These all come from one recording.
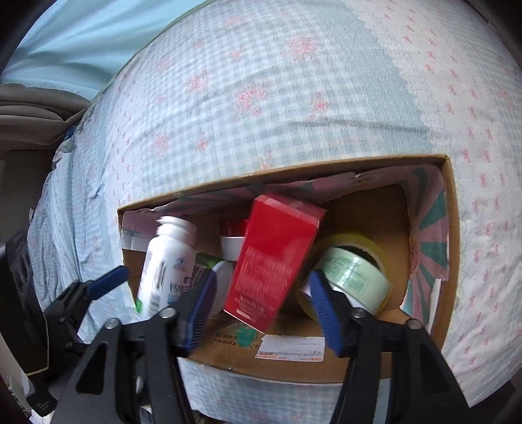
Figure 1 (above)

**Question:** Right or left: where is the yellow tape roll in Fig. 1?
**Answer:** right

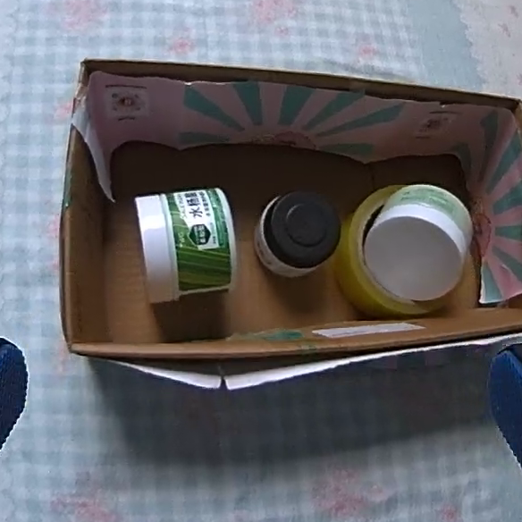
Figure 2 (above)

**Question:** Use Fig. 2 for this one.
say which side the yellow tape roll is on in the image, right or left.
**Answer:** right

